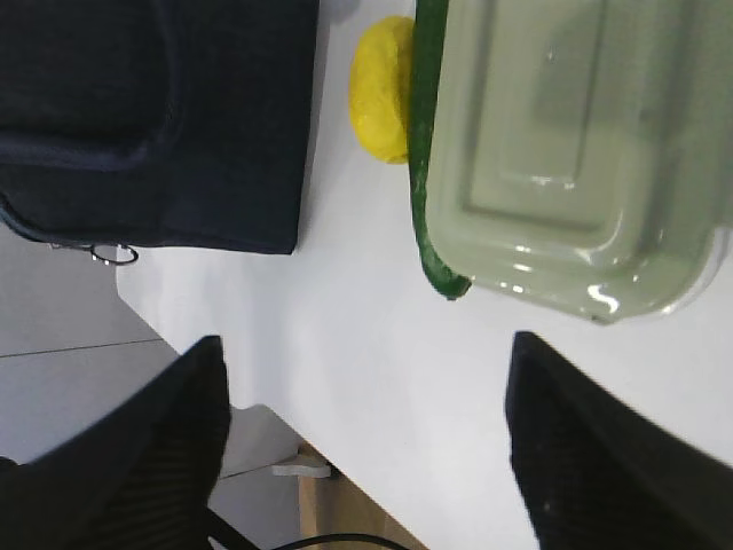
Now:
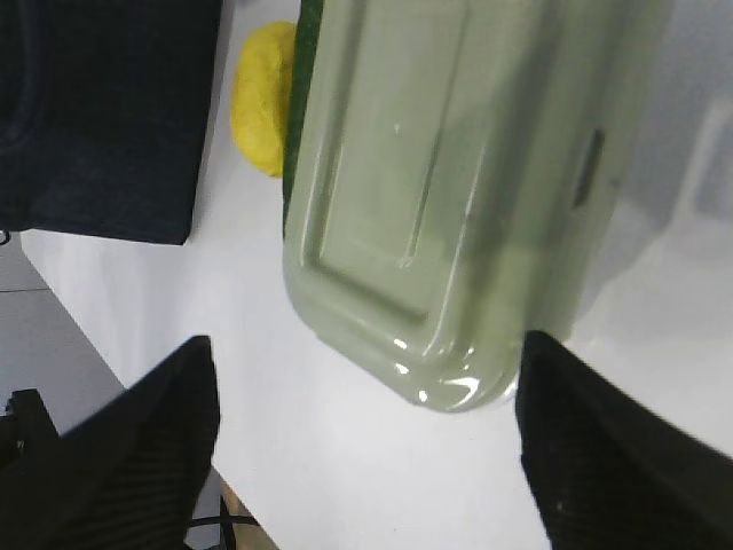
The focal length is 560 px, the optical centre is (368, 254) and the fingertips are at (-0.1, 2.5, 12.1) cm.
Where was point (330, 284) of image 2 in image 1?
[484, 223]
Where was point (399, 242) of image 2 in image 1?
[561, 163]
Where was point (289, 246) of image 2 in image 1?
[433, 202]
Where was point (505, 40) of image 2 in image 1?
out of view
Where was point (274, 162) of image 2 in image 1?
[393, 146]
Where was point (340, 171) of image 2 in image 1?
[487, 116]
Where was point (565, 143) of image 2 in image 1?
out of view
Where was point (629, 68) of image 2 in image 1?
out of view
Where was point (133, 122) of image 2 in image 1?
[248, 135]
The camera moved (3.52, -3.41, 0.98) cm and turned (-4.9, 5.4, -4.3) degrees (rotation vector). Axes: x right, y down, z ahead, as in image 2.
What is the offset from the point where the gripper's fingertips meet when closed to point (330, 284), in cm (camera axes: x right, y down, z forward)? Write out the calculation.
Same point in image 1: (484, 223)
Lens distortion: small
With the camera's turn undone = (484, 223) rotated by (4.9, -5.4, 4.3) degrees = (434, 182)
Shift in x = 434 - 330 = 104 px
Pixels from centre = 434 - 368 = 66 px
Depth = (focal length * move right - pixels from centre * move ahead) / shift = (560 * 3.52 - 66 * 0.98) / 104 = (1971.2 - 64.68) / 104 = 1906.52 / 104 = 18.3 cm
Right of the camera = (x - centre x) * depth / focal length = (330 - 368) * 18.3 / 560 = -1.2 cm
Down from the camera = (y - centre y) * depth / focal length = (284 - 254) * 18.3 / 560 = 1.0 cm
Offset = (right, down, depth) - fingertips = (-1.2, 1.0, 18.3) - (-0.1, 2.5, 12.1) = (-1.1, -1.5, 6.2) cm
Between the fingers? no
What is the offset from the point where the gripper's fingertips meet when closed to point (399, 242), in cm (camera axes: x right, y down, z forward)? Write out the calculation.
Same point in image 1: (561, 163)
Lens distortion: small
With the camera's turn undone = (561, 163) rotated by (4.9, -5.4, 4.3) degrees = (514, 129)
Shift in x = 514 - 399 = 115 px
Pixels from centre = 514 - 368 = 146 px
Depth = (focal length * move right - pixels from centre * move ahead) / shift = (560 * 3.52 - 146 * 0.98) / 115 = (1971.2 - 143.08) / 115 = 1828.12 / 115 = 15.9 cm
Right of the camera = (x - centre x) * depth / focal length = (399 - 368) * 15.9 / 560 = 0.9 cm
Down from the camera = (y - centre y) * depth / focal length = (242 - 254) * 15.9 / 560 = -0.3 cm
Offset = (right, down, depth) - fingertips = (0.9, -0.3, 15.9) - (-0.1, 2.5, 12.1) = (1.0, -2.8, 3.8) cm
Between the fingers? no
